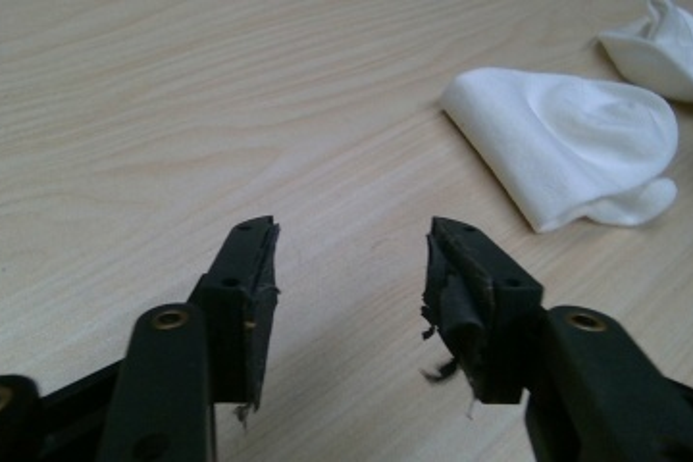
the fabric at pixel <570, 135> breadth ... 3.3 inches
